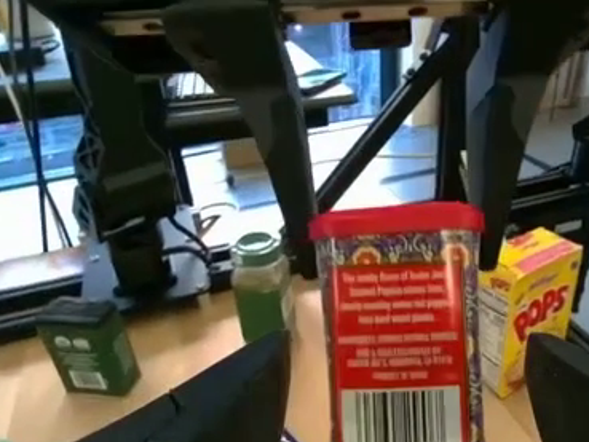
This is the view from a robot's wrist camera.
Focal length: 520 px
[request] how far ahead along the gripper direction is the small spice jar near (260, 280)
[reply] 310 millimetres
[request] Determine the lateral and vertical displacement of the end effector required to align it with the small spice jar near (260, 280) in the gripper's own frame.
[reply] 94 millimetres to the left, 107 millimetres down
